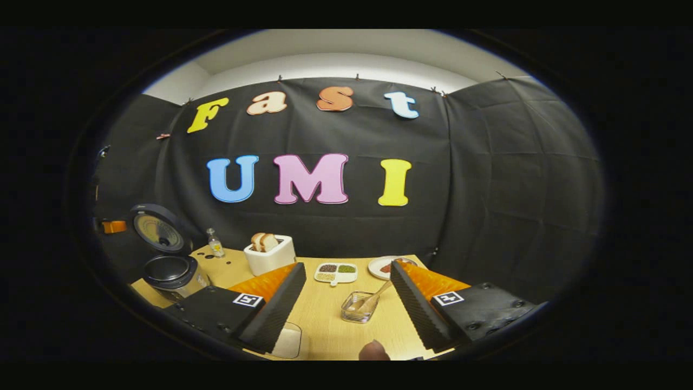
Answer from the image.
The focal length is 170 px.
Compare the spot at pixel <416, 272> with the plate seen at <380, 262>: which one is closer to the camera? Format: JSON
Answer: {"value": "spot at pixel <416, 272>"}
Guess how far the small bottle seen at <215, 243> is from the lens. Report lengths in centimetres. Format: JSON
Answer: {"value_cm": 58.9}
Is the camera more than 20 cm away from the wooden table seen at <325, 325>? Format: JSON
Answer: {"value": true}
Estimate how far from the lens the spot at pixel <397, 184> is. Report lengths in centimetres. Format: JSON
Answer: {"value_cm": 78.0}
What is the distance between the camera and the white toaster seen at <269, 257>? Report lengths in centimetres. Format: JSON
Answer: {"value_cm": 47.5}
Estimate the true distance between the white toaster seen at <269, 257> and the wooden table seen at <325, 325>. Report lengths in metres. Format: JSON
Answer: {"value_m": 0.307}
